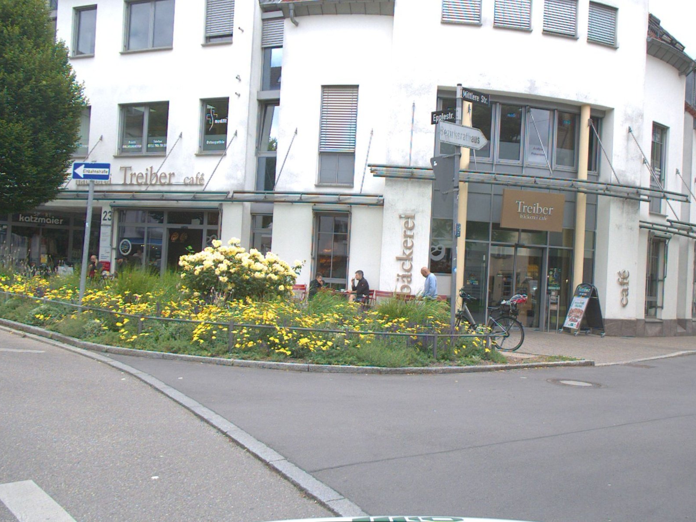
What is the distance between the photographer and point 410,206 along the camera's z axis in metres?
19.0

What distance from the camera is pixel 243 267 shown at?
12.6 m

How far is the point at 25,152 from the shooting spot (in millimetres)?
17697

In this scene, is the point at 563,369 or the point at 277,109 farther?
the point at 277,109

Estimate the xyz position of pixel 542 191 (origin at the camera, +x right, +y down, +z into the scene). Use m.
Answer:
(5.31, -1.81, 19.03)

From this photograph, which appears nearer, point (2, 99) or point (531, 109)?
point (2, 99)

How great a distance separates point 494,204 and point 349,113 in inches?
186

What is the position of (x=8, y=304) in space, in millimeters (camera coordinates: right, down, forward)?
(-6472, 797, 13637)

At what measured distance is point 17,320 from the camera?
1291cm

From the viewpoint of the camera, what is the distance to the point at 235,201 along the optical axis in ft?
68.6

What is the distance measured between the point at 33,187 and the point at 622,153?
16.3 meters

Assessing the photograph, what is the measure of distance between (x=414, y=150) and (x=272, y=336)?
10123 millimetres

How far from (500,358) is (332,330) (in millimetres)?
2880

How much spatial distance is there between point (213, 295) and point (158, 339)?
2349 mm

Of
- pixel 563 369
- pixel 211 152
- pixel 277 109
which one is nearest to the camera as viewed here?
pixel 563 369

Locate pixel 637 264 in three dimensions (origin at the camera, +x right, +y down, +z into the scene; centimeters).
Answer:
(856, 9, 2054)

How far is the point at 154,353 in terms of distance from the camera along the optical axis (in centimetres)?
971

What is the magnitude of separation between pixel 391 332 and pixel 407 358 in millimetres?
601

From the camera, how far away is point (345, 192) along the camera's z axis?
18237mm

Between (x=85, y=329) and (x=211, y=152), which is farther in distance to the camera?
(x=211, y=152)

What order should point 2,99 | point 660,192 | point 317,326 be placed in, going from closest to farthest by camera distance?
point 317,326, point 2,99, point 660,192

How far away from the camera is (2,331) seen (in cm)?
1214

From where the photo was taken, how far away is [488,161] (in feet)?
63.9
